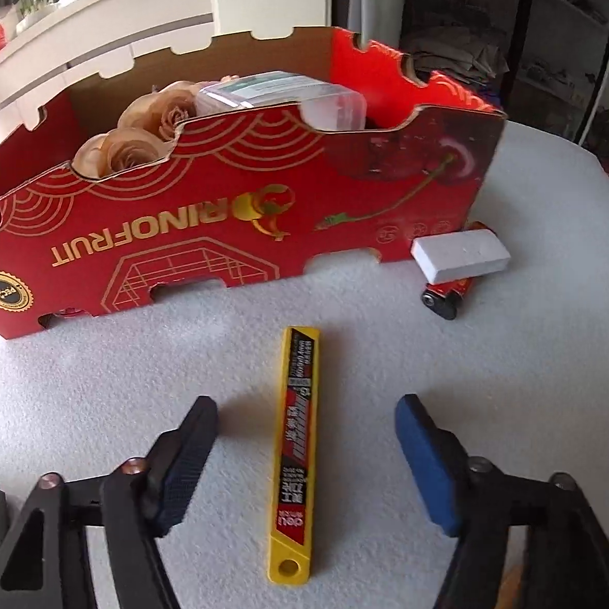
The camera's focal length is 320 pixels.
Could you tell me whether the yellow utility blade case at (296, 450) would fit into a gap 1 inch wide? Reply YES or NO.
YES
